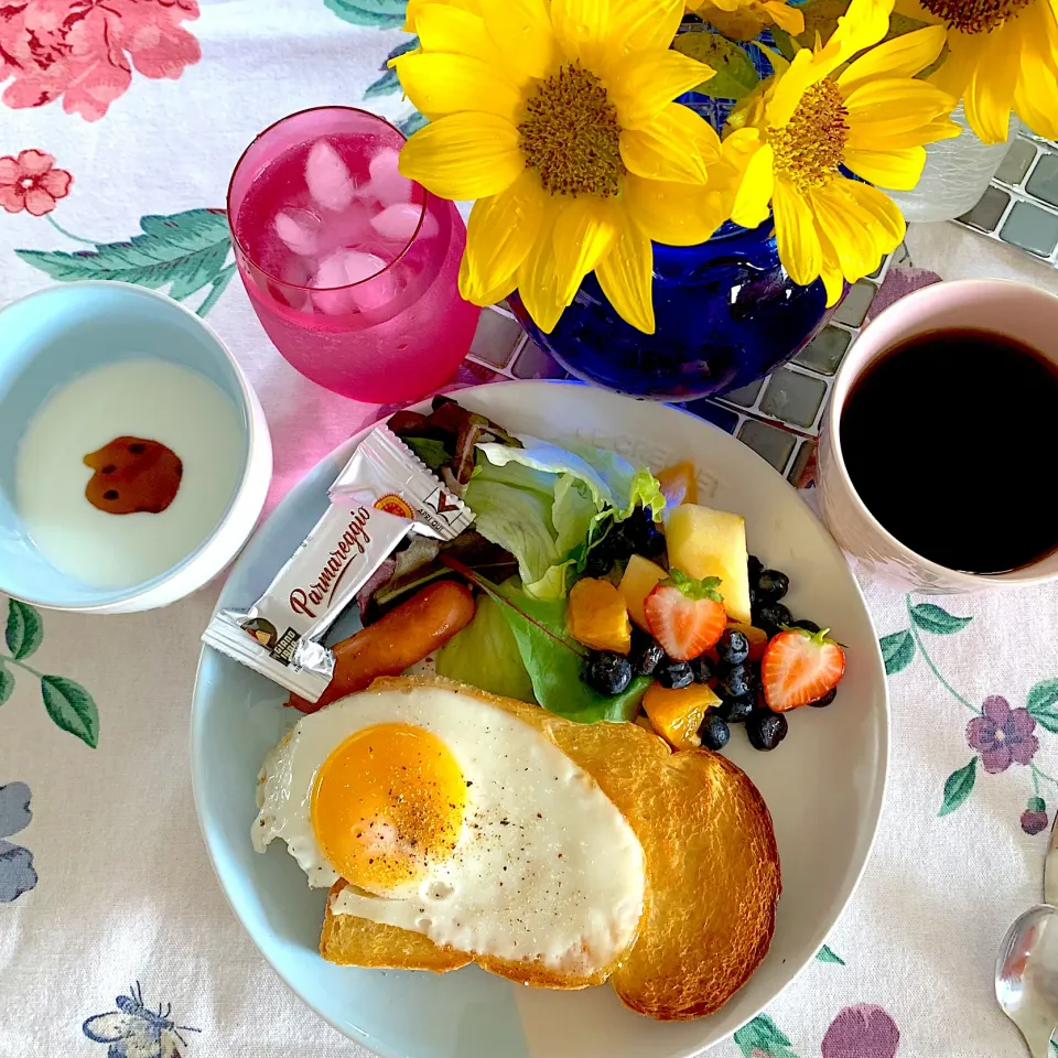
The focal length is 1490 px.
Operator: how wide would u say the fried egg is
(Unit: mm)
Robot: About 82 millimeters
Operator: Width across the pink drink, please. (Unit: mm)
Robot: About 74 millimeters
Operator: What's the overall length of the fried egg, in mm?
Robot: About 138 millimeters
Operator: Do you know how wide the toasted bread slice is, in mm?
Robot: About 101 millimeters
